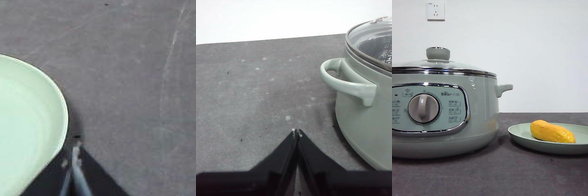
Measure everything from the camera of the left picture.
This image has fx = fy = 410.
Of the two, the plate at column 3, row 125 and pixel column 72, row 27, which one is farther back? pixel column 72, row 27
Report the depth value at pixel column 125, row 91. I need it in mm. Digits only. 359
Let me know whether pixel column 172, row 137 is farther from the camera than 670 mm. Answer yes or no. No.
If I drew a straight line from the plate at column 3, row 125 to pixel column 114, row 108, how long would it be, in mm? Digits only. 92
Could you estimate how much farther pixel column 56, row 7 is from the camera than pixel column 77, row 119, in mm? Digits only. 167
